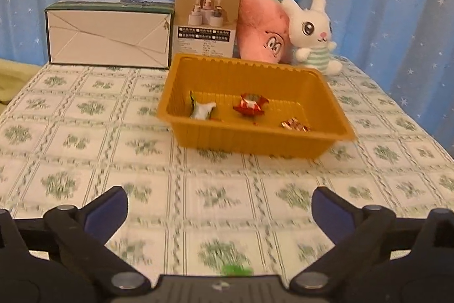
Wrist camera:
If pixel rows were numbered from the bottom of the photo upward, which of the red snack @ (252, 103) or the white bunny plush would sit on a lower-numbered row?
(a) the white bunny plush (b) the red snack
b

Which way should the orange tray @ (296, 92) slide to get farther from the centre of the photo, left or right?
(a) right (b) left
a

